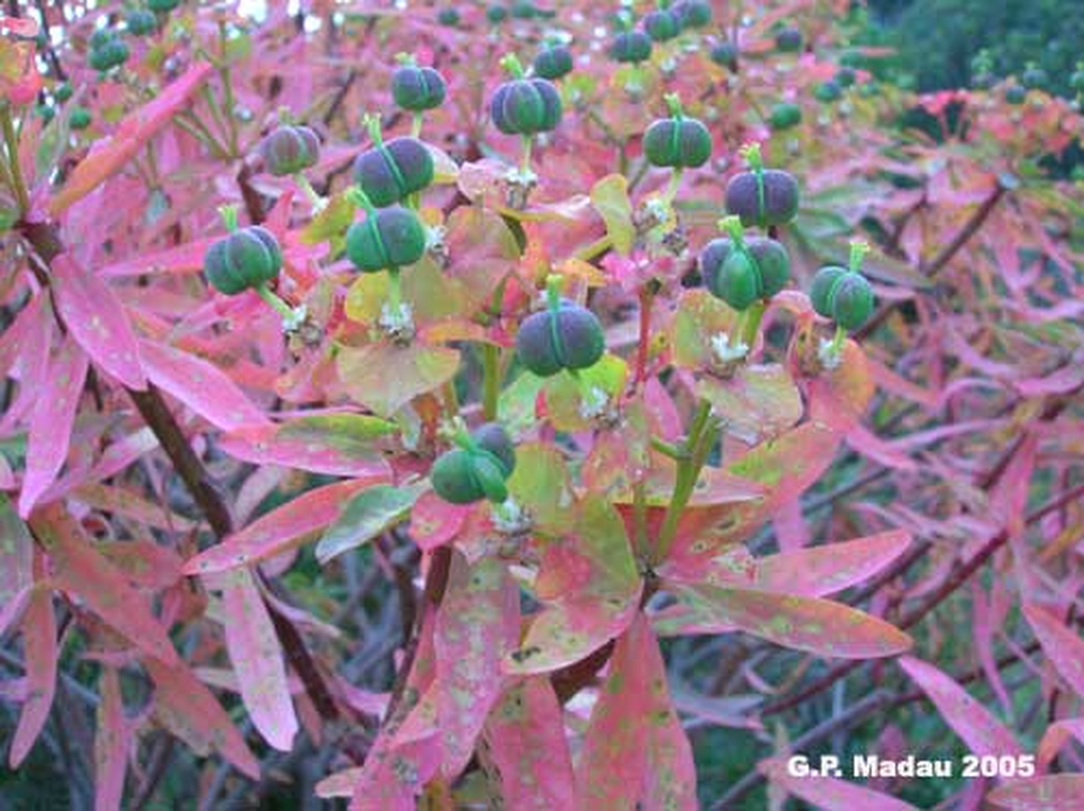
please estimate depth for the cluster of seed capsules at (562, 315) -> About 5.0 inches.
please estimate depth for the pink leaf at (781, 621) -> About 5.5 inches.
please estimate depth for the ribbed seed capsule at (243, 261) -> About 5.5 inches.
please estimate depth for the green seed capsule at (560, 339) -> About 5.0 inches.
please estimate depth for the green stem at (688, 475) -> About 5.4 inches.
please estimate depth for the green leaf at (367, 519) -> About 5.4 inches.
